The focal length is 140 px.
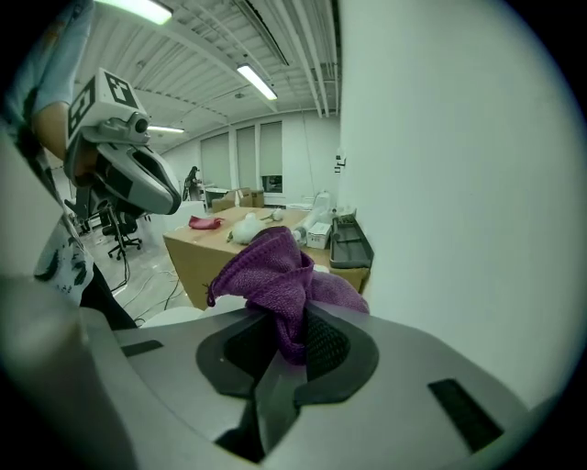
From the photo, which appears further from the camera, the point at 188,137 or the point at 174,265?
the point at 188,137

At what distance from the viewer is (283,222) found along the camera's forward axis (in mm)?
692

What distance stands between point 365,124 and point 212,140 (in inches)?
199.46

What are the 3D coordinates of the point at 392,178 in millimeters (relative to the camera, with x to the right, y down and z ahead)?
(188, -100, 216)

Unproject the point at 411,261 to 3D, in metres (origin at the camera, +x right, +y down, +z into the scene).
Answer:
(0.148, 0.037, 0.137)

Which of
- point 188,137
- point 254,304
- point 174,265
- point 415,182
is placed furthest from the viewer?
point 188,137

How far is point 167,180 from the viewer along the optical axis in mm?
112

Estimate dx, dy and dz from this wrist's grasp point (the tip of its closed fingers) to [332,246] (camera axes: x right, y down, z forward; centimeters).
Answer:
(13.1, -0.8, 30.1)

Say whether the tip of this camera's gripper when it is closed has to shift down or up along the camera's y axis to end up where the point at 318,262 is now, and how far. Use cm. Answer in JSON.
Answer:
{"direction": "down", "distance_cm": 2.9}

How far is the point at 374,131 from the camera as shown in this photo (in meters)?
0.31

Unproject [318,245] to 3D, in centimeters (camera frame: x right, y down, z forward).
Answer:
(8.6, 4.4, 43.0)

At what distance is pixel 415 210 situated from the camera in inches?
5.45

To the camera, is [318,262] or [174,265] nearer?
[318,262]

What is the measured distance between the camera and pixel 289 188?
373.7 centimetres

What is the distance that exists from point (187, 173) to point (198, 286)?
5251 mm

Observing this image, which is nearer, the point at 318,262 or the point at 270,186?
the point at 318,262

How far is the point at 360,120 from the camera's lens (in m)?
0.49

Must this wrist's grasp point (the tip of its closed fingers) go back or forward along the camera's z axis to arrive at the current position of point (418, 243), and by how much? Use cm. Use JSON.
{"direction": "forward", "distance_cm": 2.1}

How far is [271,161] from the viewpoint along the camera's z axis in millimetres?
3647

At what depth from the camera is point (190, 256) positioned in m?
0.48

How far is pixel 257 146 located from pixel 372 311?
4379 millimetres

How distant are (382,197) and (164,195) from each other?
0.36 m

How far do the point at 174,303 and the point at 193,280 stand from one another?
2.539 ft

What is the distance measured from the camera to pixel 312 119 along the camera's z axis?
2.99 meters

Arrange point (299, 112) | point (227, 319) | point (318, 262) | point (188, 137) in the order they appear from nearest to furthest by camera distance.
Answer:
point (227, 319), point (318, 262), point (299, 112), point (188, 137)

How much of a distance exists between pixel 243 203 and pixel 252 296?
10.412 ft

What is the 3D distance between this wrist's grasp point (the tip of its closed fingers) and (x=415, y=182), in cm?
20.8
